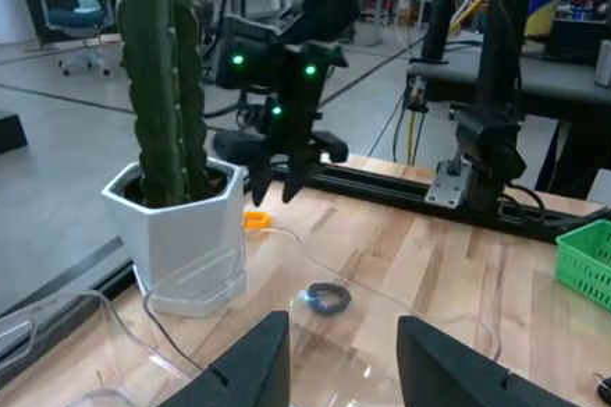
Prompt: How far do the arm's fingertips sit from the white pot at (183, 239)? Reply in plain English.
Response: About 35.7cm straight-line.

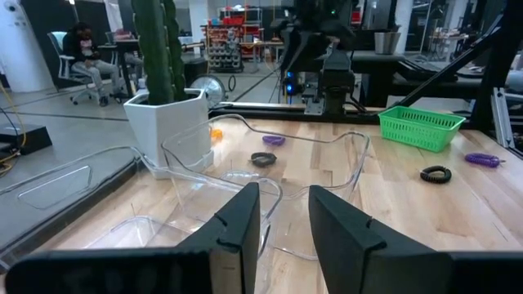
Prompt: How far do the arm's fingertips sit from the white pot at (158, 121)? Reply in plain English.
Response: About 37.5cm straight-line.

